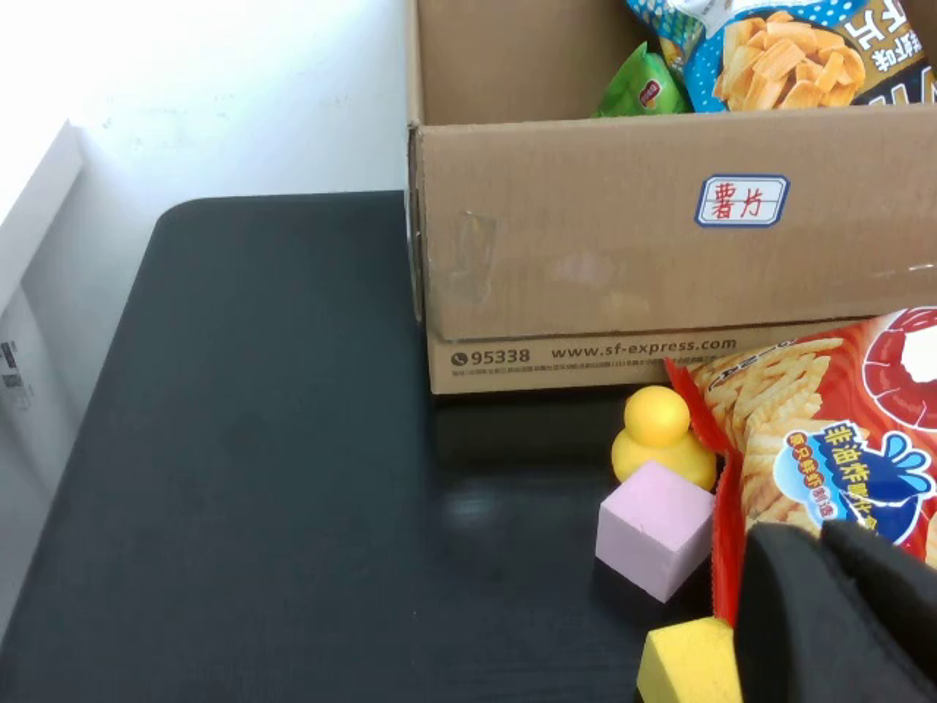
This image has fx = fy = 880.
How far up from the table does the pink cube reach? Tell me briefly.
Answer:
As it sits, the pink cube is 3.4 cm tall.
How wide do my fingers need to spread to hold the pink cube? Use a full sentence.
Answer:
The real-world width of the pink cube is close to 4.6 cm.
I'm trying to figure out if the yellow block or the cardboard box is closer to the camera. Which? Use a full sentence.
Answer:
From the camera's viewpoint, the closer of the yellow block and the cardboard box is the yellow block.
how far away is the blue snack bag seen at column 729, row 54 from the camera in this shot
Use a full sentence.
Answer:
The distance between the lens and the blue snack bag seen at column 729, row 54 is 45.5 cm.
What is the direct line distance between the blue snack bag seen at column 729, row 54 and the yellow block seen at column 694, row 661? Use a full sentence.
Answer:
Measured in 3D, the distance from the blue snack bag seen at column 729, row 54 to the yellow block seen at column 694, row 661 is 30.5 cm.
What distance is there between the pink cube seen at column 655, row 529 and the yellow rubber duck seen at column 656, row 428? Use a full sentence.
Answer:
Measured in 3D, the distance from the pink cube seen at column 655, row 529 to the yellow rubber duck seen at column 656, row 428 is 5.7 cm.
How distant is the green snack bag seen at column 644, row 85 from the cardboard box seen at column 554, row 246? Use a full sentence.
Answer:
The straight-line distance between the cardboard box seen at column 554, row 246 and the green snack bag seen at column 644, row 85 is 14.6 cm.
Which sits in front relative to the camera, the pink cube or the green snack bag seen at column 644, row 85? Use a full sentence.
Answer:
Of the green snack bag seen at column 644, row 85 and the pink cube, the one nearer the lens is the pink cube.
